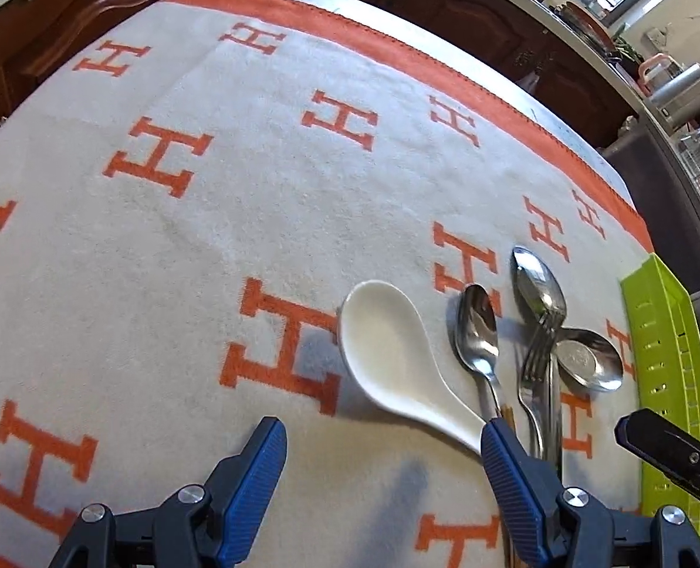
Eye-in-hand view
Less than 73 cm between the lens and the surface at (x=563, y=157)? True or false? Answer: true
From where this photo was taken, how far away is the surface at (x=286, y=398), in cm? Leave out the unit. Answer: 12.8
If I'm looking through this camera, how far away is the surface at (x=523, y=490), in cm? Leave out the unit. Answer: 7.2
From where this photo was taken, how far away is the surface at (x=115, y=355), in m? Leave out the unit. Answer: 0.110
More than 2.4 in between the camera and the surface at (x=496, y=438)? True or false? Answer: true
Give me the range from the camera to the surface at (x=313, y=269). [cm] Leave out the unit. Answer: 15.7
